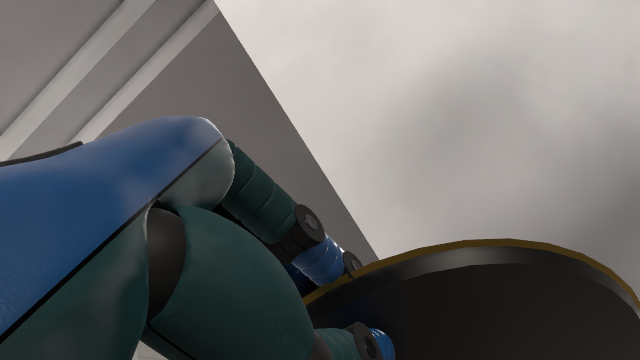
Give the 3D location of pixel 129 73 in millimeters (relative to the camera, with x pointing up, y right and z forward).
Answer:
(450, -805, 1865)

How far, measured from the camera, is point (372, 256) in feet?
11.40

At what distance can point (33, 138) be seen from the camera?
188.1 centimetres

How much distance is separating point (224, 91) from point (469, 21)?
4.285 ft

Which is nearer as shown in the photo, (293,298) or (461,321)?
(293,298)

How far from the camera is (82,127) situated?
6.360 ft

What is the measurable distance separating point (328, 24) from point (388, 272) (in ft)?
3.29

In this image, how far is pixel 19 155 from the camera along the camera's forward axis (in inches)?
75.00

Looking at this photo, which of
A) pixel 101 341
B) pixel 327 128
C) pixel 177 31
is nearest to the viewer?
pixel 101 341

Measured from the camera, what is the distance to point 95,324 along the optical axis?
6.2 cm

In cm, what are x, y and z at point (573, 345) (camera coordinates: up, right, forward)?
(-6.8, 10.5, 18.2)

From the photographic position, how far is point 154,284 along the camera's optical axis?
0.259 ft

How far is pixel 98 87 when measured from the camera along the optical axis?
1.85 meters

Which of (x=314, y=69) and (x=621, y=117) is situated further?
(x=314, y=69)

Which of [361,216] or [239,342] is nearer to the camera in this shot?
[239,342]

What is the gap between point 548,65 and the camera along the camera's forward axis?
71.7 cm

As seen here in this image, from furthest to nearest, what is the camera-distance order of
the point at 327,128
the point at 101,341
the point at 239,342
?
the point at 327,128
the point at 239,342
the point at 101,341

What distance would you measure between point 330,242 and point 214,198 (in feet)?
0.18

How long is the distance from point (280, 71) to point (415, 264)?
3.279 feet

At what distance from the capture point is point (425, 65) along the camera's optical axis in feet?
2.81

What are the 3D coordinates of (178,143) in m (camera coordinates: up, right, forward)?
(0.009, -0.034, 0.107)

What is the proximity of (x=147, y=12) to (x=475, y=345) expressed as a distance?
6.142 feet

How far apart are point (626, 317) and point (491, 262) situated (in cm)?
7.4
